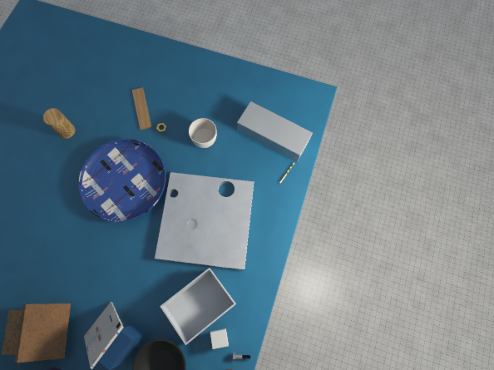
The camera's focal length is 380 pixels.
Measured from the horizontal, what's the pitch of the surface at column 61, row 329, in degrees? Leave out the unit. 36
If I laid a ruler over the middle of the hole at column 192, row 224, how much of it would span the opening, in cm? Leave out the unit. 2.1
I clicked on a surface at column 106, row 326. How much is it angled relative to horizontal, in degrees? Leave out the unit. 57
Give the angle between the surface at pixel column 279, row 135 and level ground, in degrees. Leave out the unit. 0
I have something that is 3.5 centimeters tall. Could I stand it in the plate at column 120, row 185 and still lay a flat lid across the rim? No
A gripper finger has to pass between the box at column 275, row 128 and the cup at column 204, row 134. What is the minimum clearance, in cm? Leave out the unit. 4.6
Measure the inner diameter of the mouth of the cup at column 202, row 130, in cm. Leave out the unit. 5.6
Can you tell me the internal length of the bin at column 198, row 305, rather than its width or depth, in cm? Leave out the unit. 10.7
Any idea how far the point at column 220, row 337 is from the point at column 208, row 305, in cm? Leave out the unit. 6.6
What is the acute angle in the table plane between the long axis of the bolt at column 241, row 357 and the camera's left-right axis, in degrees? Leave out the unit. 1
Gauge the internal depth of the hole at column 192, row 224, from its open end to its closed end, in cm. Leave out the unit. 0.4
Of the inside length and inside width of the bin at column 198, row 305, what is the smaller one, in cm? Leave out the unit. 7.6
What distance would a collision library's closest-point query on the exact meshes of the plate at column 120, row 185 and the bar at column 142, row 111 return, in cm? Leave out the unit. 3.6
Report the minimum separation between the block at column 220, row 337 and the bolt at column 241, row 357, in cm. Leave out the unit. 1.5
